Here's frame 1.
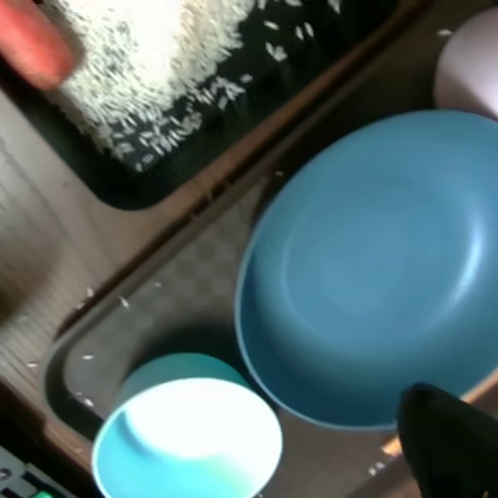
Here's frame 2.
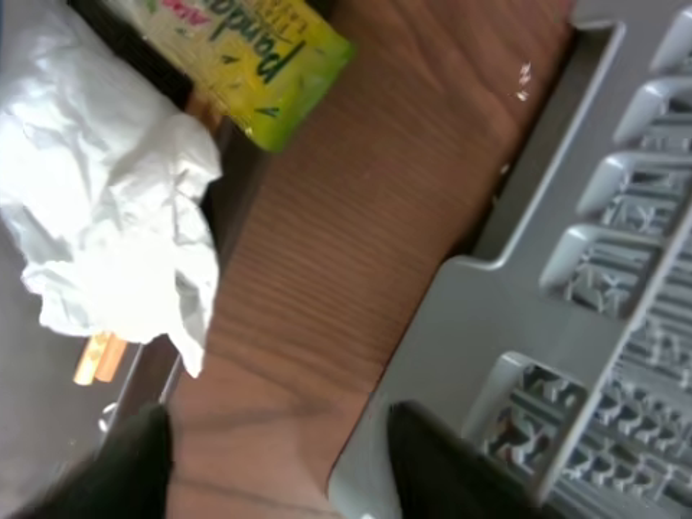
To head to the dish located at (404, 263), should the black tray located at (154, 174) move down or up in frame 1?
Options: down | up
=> down
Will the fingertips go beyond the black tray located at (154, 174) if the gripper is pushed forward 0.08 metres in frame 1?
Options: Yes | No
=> No
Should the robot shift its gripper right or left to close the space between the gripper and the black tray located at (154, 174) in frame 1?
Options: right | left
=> left
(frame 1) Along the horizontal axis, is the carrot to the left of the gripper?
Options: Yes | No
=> Yes
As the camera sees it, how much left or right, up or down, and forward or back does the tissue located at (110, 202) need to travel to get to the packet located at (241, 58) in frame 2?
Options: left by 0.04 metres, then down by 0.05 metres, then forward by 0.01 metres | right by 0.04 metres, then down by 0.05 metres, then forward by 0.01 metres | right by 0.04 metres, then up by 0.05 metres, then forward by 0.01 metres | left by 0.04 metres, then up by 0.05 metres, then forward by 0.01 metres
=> right by 0.04 metres, then up by 0.05 metres, then forward by 0.01 metres
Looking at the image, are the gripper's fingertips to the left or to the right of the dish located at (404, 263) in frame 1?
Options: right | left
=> left
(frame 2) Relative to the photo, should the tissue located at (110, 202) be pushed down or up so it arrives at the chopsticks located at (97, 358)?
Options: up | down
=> down
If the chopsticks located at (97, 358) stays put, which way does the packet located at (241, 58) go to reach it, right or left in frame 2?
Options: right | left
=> left
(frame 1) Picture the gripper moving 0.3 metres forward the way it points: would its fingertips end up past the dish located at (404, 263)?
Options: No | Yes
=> Yes
